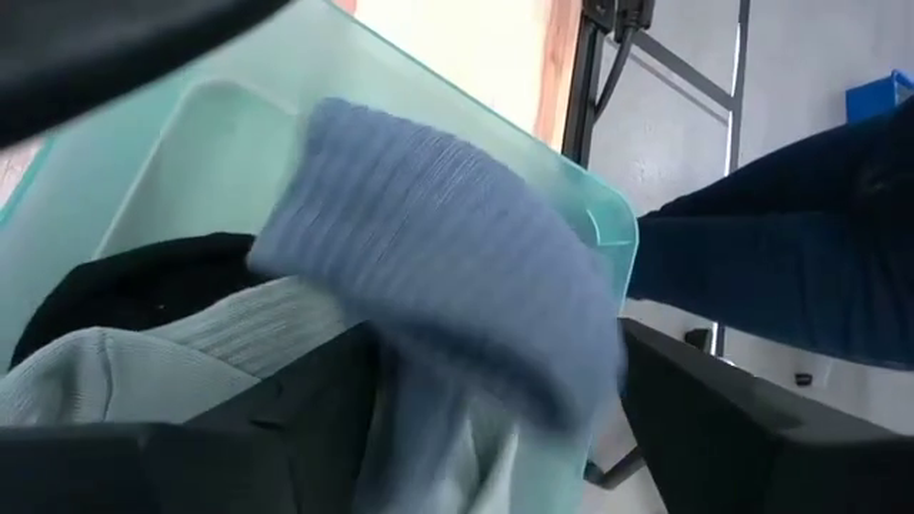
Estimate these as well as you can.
> What vertical correction in the tool frame aligns the tool tip with the cloth near (452, 259)?
(1) 0.026 meters down (2) 0.026 meters up
(2)
> Please report the distance between the lens and the cloth near (452, 259).
(1) 0.028 meters (2) 0.086 meters (3) 0.049 meters (4) 0.016 meters
(2)
> How far apart sideways are the gripper tips and the cloth near (452, 259), and in what direction?
0.012 meters to the left
